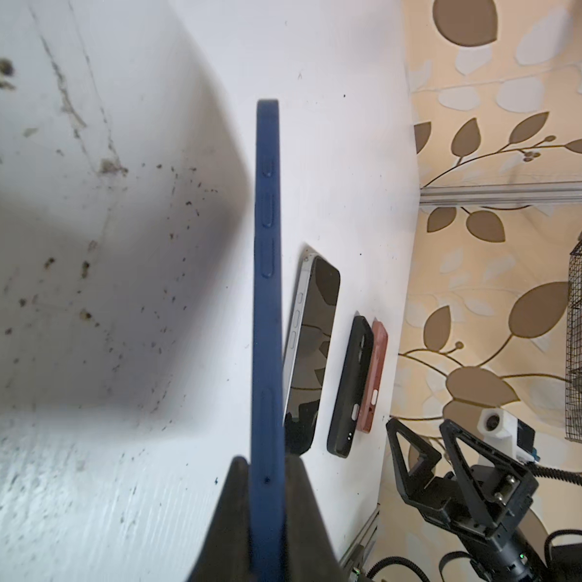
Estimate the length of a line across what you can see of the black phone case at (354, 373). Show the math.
Real size: about 15.4 cm
Endpoints: (337, 455), (366, 320)
Size in pixels = sqrt((366 - 337)^2 + (455 - 320)^2) = 138 px
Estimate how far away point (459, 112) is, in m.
0.63
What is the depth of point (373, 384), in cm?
51.3
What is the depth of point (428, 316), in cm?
81.5
